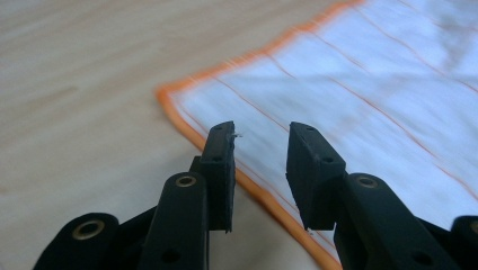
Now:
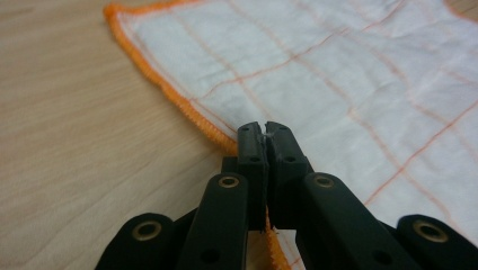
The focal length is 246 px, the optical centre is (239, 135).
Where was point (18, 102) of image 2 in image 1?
[79, 202]
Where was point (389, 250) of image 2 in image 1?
on the gripper
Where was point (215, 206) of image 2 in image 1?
on the gripper
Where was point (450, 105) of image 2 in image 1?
out of view
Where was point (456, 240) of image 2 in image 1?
on the gripper
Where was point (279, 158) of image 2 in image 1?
on the gripper
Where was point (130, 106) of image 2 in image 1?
hidden
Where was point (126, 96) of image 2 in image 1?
hidden
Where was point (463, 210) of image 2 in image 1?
out of view
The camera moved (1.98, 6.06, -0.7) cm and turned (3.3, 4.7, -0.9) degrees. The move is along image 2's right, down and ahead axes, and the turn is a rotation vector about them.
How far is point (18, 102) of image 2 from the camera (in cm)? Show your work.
Match in image 1: (79, 202)
Lens distortion: small
Corrected for the turn = (79, 202) rotated by (-3.3, -4.7, 0.9) degrees = (44, 219)
Shift in y = 219 - 102 = 117 px
Pixels from centre = 219 - 135 = 84 px
Depth = (focal length * move down - pixels from centre * move ahead) / shift = (246 * 6.06 - 84 * (-0.7)) / 117 = (1490.76 - (-58.8)) / 117 = 1549.56 / 117 = 13.2 cm
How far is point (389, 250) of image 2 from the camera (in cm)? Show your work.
Match in image 1: it moves with the camera, so can't triangulate
Depth by eye: about 4.8 cm
